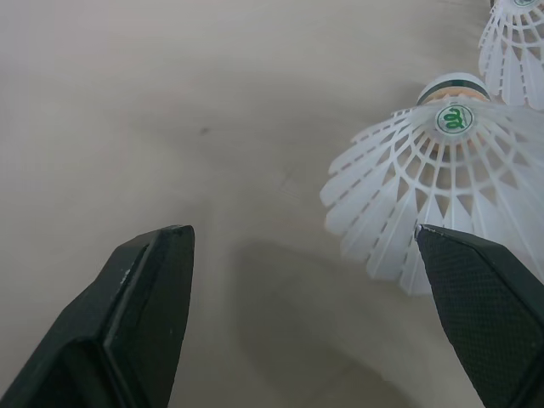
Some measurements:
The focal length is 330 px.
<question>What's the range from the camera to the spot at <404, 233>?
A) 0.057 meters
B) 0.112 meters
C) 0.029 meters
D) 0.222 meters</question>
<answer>B</answer>
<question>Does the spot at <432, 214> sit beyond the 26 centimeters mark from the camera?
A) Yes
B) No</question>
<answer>B</answer>
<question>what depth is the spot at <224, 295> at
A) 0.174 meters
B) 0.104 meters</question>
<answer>B</answer>
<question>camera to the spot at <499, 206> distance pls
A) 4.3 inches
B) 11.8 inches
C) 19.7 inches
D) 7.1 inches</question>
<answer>A</answer>
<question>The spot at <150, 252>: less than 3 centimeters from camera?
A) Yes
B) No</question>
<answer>B</answer>
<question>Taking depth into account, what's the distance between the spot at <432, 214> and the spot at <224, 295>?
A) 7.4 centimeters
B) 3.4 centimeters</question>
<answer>A</answer>
